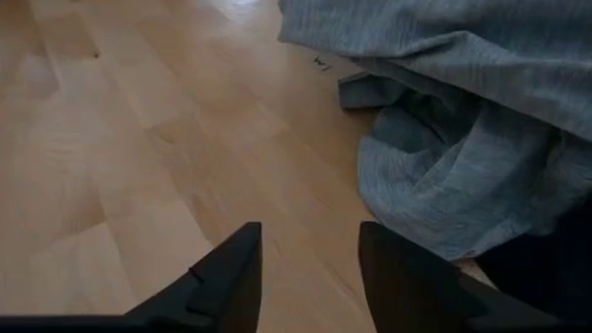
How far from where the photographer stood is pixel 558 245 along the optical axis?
191 mm

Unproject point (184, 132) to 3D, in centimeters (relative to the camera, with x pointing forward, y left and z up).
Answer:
(27.5, 8.1, 2.4)

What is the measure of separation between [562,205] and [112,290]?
8.96 inches

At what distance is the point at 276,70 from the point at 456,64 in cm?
17.8

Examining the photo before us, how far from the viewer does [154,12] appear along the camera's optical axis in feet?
1.38

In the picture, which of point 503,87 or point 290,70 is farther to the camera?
point 290,70

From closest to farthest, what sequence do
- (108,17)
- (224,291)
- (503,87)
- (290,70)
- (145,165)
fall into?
(224,291) → (503,87) → (145,165) → (290,70) → (108,17)

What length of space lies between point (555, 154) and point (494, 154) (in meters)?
0.03

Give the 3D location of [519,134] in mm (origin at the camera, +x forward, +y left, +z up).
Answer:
(184, -103, 15)

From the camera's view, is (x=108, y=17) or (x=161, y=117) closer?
(x=161, y=117)

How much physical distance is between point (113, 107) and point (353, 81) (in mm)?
187

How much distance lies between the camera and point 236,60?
344mm

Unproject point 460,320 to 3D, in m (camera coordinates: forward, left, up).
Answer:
(0.059, -0.025, -0.023)

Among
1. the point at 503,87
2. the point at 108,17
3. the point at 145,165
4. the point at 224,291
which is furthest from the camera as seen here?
the point at 108,17

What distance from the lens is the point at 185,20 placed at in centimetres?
40.3

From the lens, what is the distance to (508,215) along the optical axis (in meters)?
0.20

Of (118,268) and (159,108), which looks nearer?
(118,268)

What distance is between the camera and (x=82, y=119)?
0.29 meters

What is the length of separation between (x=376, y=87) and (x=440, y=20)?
9.2 centimetres

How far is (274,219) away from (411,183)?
8.0cm

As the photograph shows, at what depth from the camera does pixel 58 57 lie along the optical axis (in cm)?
35.7

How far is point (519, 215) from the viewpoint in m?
0.20

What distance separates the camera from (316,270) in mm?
197
